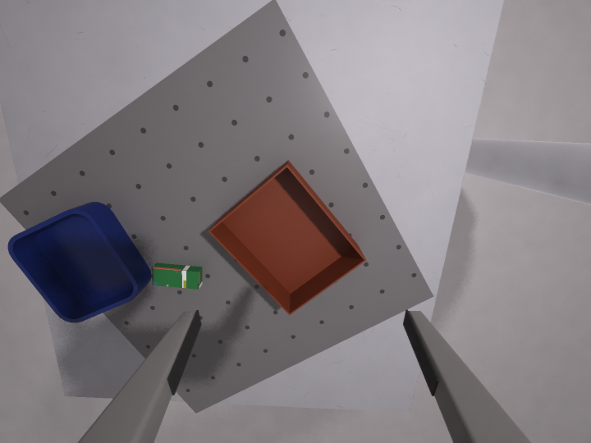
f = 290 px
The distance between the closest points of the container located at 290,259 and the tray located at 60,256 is 11 cm.
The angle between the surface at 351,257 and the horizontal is 90°.
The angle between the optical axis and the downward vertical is 17°.
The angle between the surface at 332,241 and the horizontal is 0°.
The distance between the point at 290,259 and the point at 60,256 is 28 cm.
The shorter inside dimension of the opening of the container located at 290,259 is 10 cm.
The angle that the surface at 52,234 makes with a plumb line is 90°.
